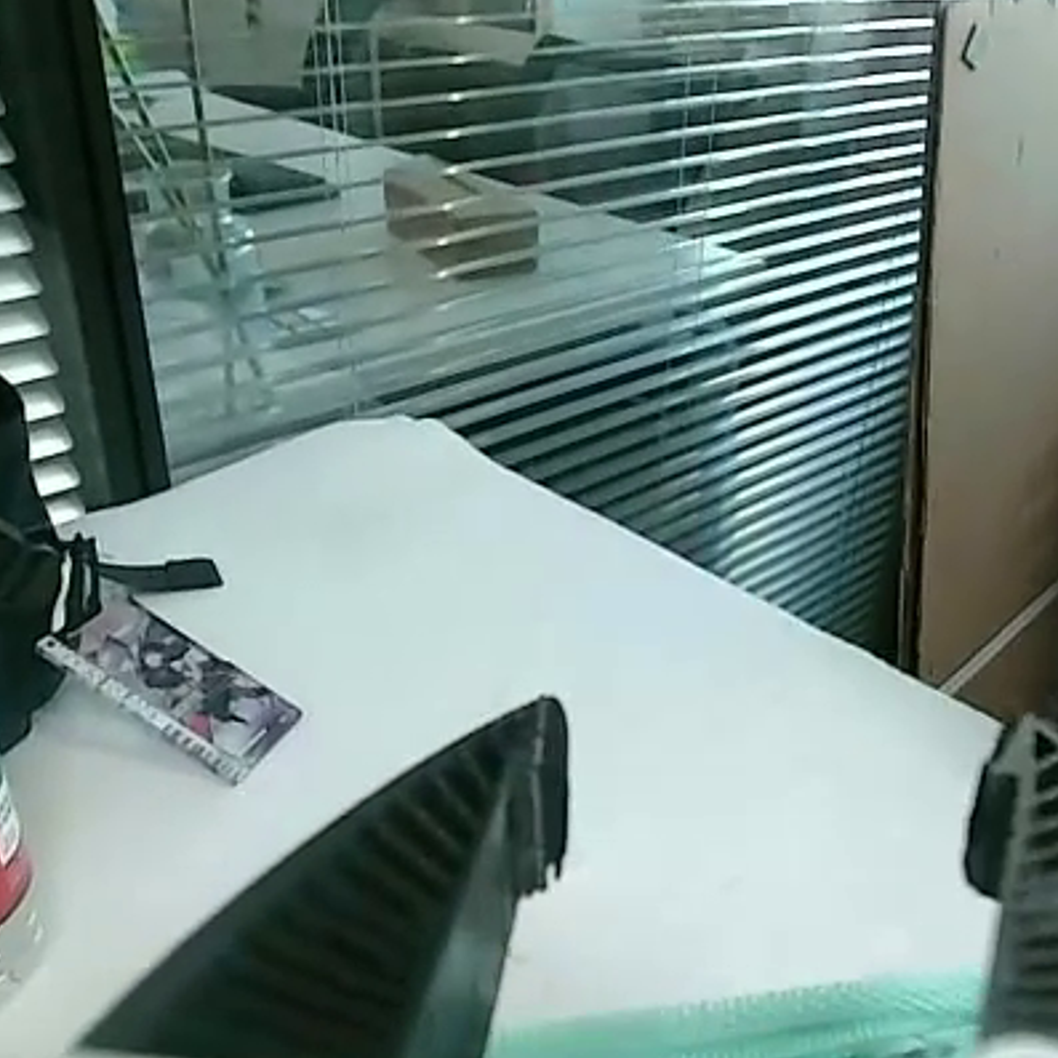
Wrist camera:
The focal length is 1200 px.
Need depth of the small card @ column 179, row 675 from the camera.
19.3 inches
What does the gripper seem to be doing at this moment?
Hovering open over a white table
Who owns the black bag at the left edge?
Can't tell from the photo
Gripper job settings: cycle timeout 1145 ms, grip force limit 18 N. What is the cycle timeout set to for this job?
1145 ms
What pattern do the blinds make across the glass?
Parallel slatted stripes
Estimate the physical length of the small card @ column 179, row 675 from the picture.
3.5 inches
